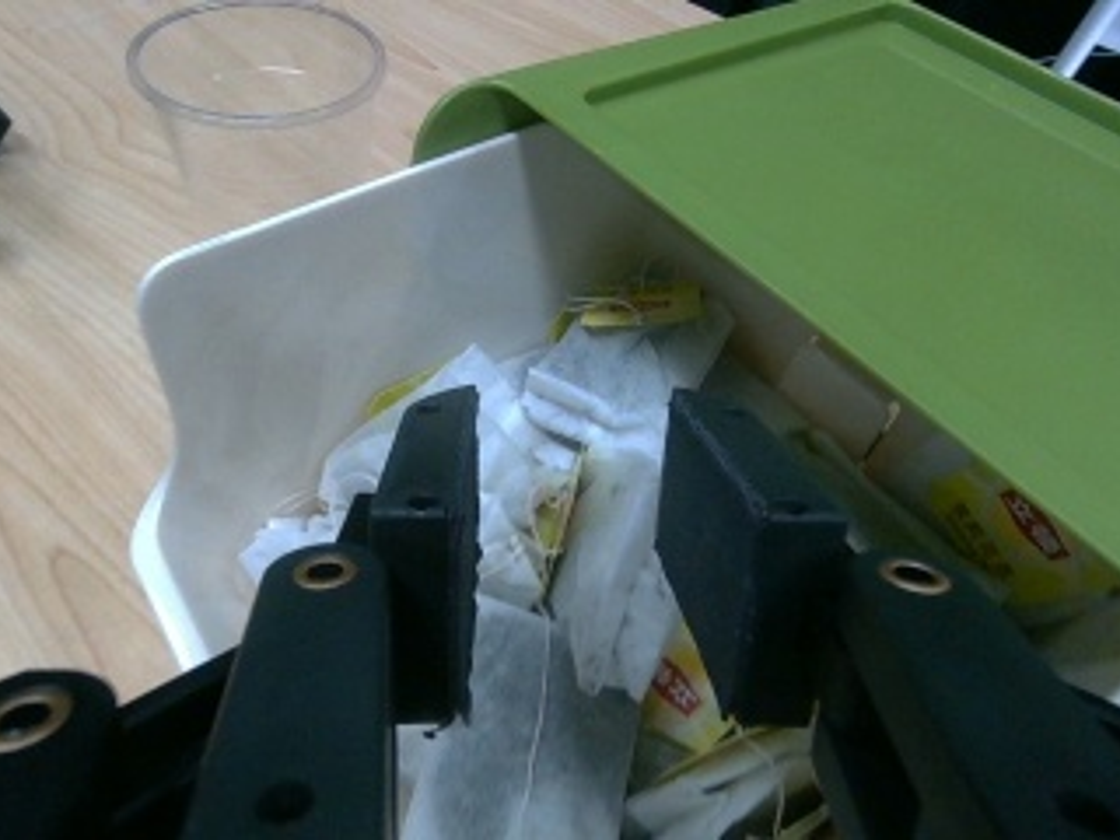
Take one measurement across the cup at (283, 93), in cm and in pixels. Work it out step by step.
True size ≈ 6.6 cm
Edges: (167, 132), (383, 60)
Size in the image = √((383 - 167)² + (132 - 60)²) = 228 px
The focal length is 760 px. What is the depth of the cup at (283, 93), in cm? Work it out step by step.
Depth = focal length × true size / size in the image = 760 × 6.6 / 228 = 22.0 cm
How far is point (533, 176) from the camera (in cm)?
16.2
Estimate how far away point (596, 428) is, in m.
0.170
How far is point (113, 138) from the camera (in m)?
0.341
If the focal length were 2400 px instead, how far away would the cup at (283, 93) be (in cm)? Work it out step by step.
Depth = focal length × true size / size in the image = 2400 × 6.6 / 228 = 69.5 cm
